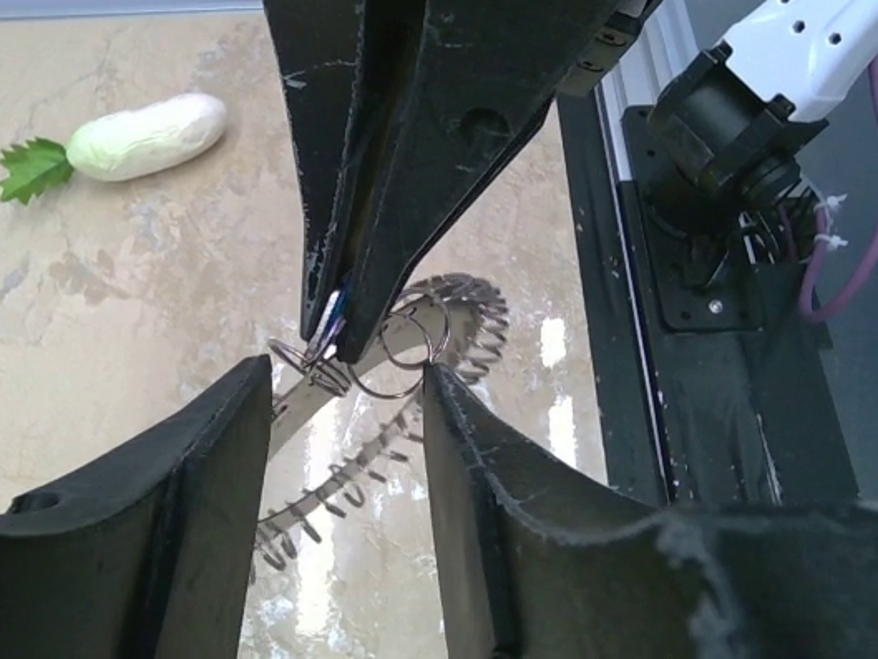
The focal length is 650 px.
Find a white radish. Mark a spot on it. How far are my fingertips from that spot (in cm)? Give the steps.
Where the fingertips would meet: at (344, 372), depth ≈ 14.8 cm
White radish: at (125, 145), depth ≈ 50.6 cm
Forward = object depth - fingertip depth = 50.6 - 14.8 = 35.8 cm
Right of the fingertips ≈ -19.2 cm
Down from the fingertips ≈ -11.9 cm
Distance = √(forward² + right² + down²) = √(35.8² + (-19.2)² + (-11.9)²) = 42.3 cm
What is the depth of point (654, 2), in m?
0.113
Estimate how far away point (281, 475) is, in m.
0.430
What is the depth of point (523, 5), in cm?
7.7
